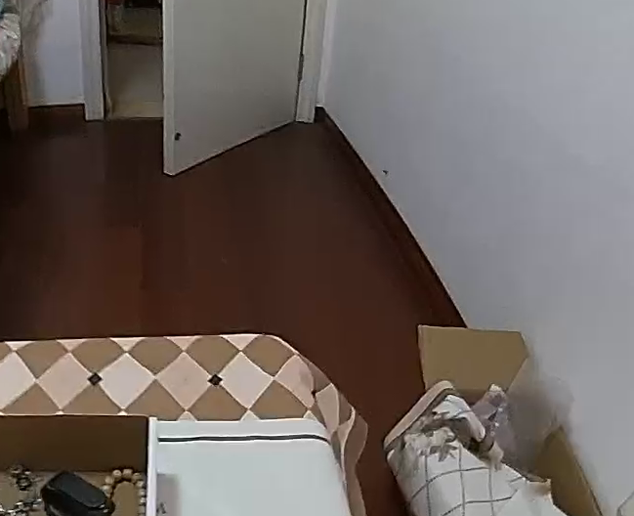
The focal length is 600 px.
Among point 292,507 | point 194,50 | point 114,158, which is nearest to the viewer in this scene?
point 292,507

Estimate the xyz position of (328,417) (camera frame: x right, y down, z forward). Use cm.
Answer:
(1.5, 17.2, 64.6)

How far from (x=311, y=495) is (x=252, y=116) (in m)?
1.928

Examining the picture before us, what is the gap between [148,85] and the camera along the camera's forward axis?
280.1 cm

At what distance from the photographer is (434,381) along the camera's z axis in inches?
39.80

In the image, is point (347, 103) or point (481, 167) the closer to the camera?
point (481, 167)

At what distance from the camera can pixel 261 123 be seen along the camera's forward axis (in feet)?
7.665

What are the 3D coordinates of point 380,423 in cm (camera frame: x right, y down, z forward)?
(13.7, 33.1, 120.6)

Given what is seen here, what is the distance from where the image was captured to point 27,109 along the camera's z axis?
2208mm

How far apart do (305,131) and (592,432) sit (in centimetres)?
182.3

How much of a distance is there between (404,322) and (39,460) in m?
1.156

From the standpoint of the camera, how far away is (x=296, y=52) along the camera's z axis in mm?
2378

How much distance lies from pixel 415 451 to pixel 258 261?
835 millimetres

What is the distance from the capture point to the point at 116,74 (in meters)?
2.924

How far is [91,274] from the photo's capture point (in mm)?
1455

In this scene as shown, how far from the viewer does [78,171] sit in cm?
193.5

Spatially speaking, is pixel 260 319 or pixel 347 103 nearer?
pixel 260 319

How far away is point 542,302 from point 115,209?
1225 mm

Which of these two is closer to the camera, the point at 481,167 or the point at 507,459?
the point at 507,459

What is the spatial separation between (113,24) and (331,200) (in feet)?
8.712

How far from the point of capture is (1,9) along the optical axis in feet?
5.862

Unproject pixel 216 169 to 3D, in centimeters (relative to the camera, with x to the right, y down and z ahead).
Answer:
(-33.4, -30.8, 205.6)

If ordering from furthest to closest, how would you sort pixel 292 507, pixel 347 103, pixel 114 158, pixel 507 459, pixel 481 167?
1. pixel 347 103
2. pixel 114 158
3. pixel 481 167
4. pixel 507 459
5. pixel 292 507
